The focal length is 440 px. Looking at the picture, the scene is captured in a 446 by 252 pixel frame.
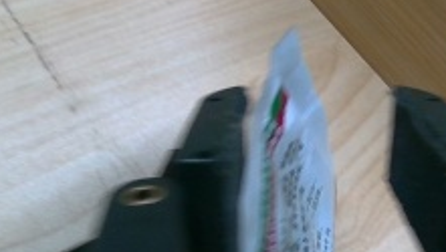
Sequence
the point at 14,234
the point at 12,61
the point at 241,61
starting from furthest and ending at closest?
the point at 241,61 → the point at 12,61 → the point at 14,234

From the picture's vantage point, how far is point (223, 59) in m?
0.190

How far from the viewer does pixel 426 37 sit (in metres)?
0.176

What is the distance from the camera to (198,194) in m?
0.083

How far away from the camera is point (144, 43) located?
18.5 cm

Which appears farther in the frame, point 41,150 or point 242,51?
point 242,51

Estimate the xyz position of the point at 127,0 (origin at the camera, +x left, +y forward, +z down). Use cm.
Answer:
(3.9, 19.5, -5.3)

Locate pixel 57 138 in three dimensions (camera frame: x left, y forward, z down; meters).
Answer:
(0.055, 0.157, 0.004)

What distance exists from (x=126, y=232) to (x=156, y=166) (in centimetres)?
9.1

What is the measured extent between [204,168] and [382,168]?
122 millimetres

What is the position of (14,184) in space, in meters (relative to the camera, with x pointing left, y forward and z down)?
(0.064, 0.146, 0.018)

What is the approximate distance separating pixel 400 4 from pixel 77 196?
5.79 inches

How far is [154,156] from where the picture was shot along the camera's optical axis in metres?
0.161

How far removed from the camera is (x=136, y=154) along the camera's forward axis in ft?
0.524

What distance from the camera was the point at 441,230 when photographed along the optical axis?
0.256 ft

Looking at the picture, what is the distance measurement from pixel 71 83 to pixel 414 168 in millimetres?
126

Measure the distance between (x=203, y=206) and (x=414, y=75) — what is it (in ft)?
0.473

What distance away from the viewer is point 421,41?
0.588 feet

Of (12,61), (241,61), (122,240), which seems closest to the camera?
(122,240)

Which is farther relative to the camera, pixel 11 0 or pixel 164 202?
pixel 11 0

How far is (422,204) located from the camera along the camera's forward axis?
0.279 ft
